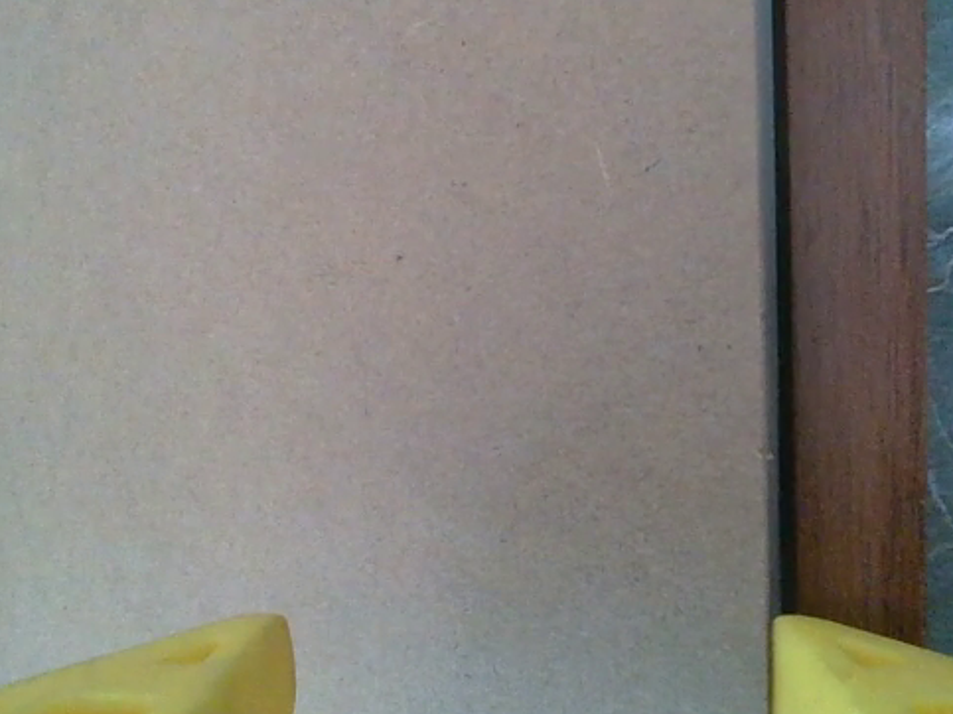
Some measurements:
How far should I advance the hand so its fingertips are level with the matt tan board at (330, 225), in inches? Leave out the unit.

2.6

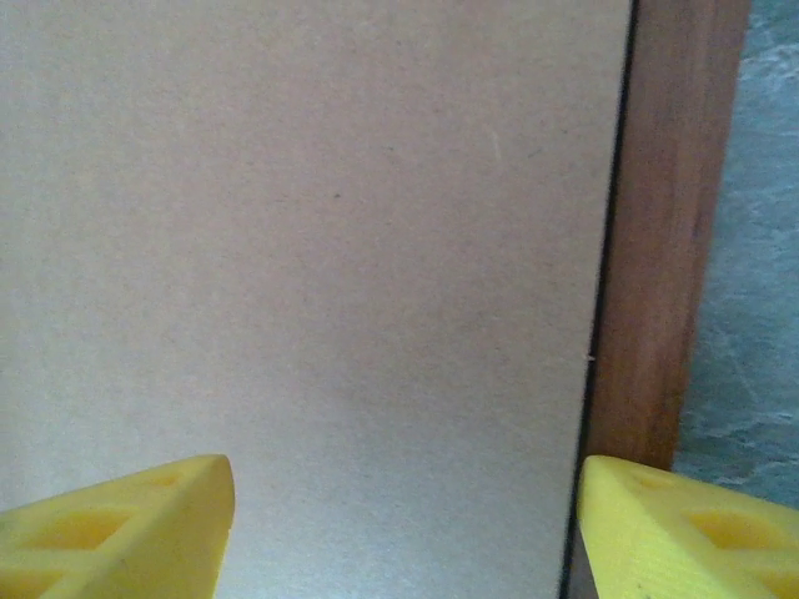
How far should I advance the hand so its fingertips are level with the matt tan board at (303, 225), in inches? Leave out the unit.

1.7

